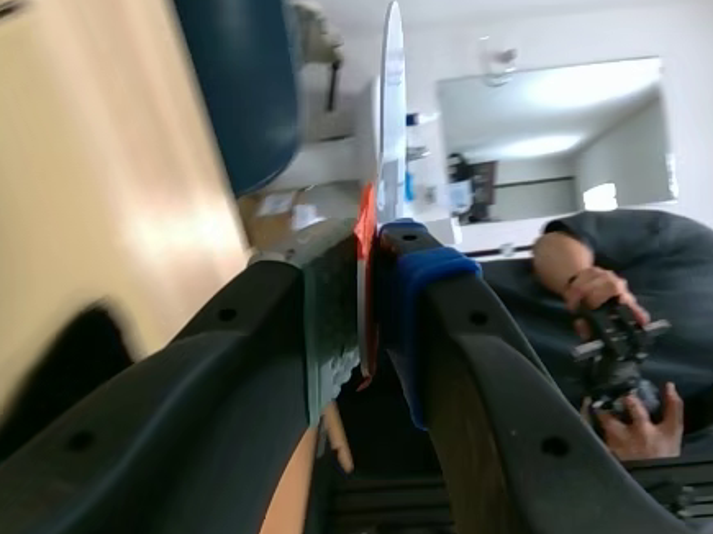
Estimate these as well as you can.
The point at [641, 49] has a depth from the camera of 2.467 meters.
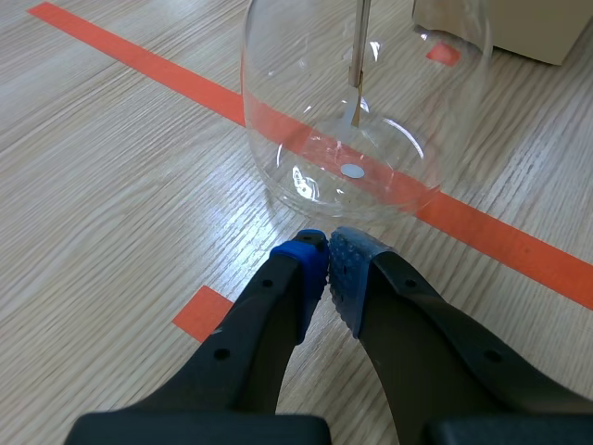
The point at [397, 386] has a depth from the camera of 0.092 meters.
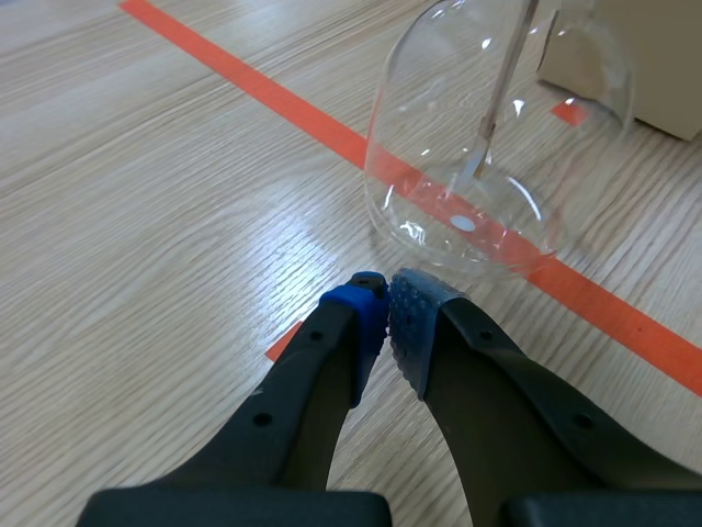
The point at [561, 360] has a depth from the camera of 0.166 meters.
